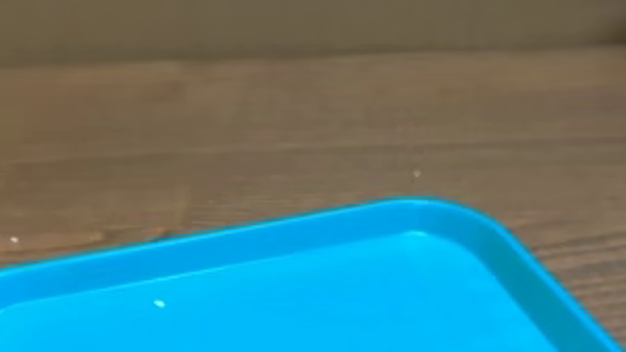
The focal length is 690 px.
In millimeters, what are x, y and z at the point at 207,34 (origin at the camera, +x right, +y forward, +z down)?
(-94, 597, -125)

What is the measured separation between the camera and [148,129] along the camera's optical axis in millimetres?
498

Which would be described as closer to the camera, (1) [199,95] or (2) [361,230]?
(2) [361,230]

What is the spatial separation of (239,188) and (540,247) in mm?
178

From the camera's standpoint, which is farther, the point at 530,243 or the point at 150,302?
the point at 530,243

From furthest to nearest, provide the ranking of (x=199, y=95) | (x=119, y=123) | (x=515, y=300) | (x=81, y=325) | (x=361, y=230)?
(x=199, y=95), (x=119, y=123), (x=361, y=230), (x=515, y=300), (x=81, y=325)

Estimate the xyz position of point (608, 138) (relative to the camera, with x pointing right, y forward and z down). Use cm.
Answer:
(20.0, 49.5, -2.7)

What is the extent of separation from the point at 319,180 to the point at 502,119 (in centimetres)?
15.8

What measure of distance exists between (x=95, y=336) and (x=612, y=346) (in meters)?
0.231

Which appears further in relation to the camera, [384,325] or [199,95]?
[199,95]

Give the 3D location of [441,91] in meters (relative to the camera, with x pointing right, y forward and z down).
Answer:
(0.099, 0.553, -0.067)

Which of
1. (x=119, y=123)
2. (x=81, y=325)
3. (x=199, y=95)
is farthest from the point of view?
(x=199, y=95)

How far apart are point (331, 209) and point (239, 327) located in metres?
0.089

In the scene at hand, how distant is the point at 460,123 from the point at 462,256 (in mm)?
156

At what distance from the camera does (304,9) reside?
0.592 metres

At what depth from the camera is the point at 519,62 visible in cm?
60.1

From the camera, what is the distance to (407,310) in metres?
0.344

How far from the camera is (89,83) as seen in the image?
56.6 cm

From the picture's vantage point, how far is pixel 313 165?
0.459 m

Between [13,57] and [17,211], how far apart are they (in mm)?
240

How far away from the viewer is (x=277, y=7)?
0.589 metres

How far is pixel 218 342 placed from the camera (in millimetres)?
323

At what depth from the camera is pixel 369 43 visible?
61.5 centimetres
